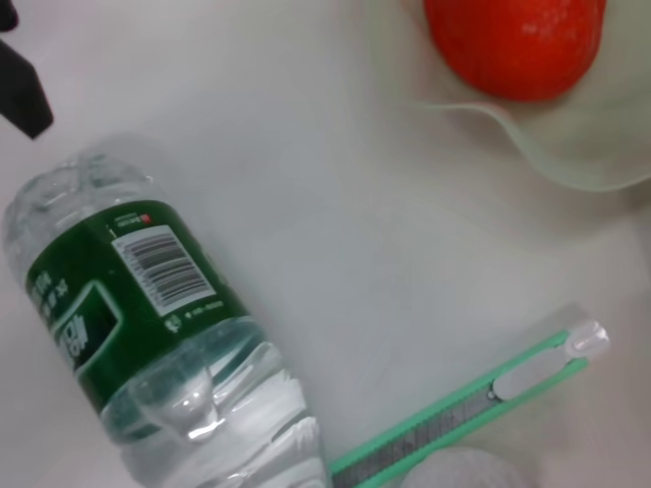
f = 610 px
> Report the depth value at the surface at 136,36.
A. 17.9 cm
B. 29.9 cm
B.
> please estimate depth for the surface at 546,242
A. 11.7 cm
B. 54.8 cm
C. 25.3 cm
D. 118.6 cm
C.
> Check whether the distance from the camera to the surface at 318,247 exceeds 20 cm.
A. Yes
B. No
A.
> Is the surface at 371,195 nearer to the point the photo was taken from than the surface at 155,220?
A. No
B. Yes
A.
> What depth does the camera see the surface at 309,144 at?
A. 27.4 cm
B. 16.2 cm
A.
